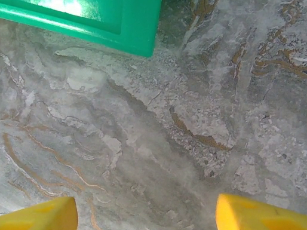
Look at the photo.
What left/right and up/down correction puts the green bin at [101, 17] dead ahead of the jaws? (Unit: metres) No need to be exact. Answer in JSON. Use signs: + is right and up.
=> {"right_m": -0.02, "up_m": 0.07}
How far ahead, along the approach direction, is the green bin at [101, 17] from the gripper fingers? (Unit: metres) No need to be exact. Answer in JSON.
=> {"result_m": 0.05}
